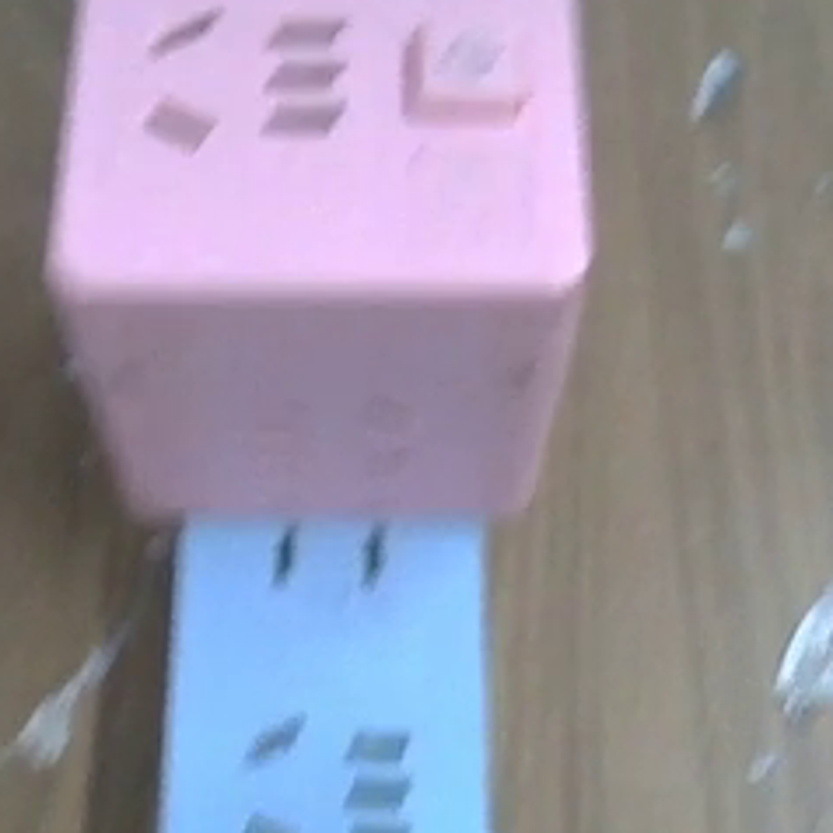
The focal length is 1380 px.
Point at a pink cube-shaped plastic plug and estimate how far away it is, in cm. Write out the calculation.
Position in the image: (323, 239)
Opposite edges: (65, 142), (583, 131)
Size in pixels = √((583 - 65)² + (142 - 131)²) = 518 px
Real size ≈ 5.8 cm
Distance = focal length × real size / size in pixels = 1380 × 5.8 / 518 = 15.5 cm
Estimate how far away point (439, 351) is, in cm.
15.7
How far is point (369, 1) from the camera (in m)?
0.16
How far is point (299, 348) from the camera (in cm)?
15.7
